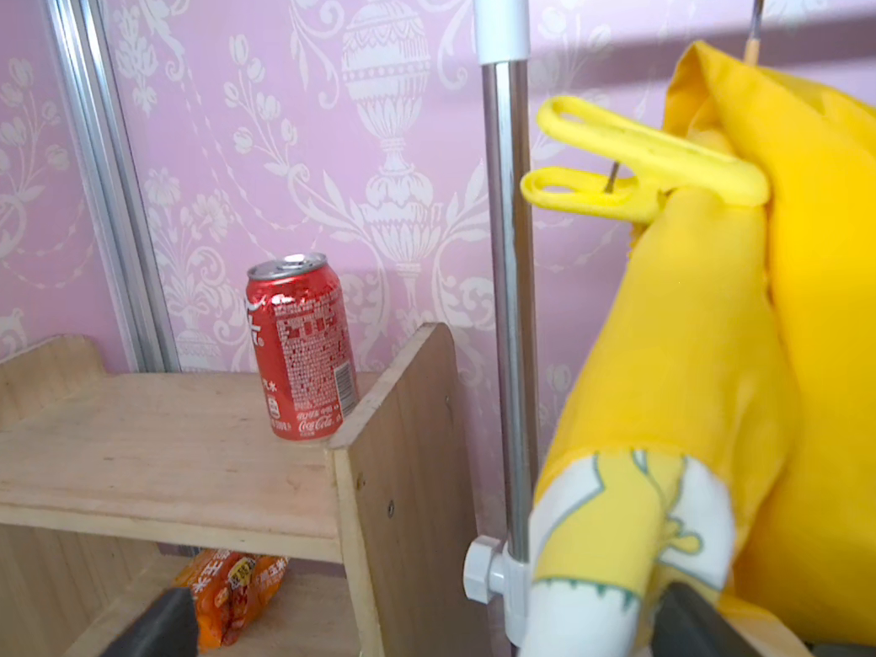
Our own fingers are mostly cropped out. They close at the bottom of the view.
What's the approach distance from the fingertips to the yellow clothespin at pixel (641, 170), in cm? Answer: Looks like 8.5 cm.
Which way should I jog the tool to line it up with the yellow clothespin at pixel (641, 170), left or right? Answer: right
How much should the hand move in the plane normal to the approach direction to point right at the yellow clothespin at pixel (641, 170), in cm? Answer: The gripper should go 5.7 cm right and 4.8 cm up.
